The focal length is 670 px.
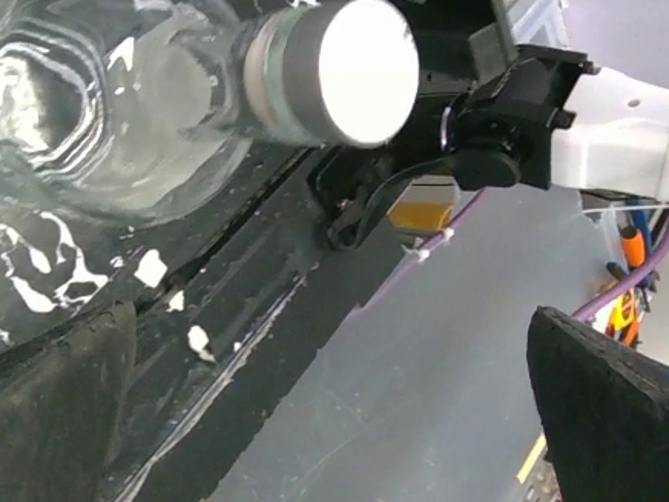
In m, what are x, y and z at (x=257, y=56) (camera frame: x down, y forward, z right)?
(-0.045, 0.152, -0.018)

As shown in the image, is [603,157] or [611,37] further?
[611,37]

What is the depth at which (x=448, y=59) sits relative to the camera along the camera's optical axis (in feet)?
0.82

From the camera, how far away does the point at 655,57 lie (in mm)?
661

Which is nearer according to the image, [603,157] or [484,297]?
[603,157]

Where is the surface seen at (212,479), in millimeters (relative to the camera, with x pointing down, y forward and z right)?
(148, 432, -79)

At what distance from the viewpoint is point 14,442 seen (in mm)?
96

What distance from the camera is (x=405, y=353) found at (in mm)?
566

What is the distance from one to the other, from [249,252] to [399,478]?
10.58 inches

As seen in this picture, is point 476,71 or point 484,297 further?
point 484,297

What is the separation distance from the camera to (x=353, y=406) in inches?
20.63

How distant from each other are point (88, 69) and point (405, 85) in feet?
0.30

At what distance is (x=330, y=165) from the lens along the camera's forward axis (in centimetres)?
46.9

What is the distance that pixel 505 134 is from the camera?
1.353 ft

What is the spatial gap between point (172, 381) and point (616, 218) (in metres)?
0.65

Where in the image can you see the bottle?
(85, 79)

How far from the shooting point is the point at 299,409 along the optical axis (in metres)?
0.48

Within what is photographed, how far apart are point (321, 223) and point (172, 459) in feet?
0.61
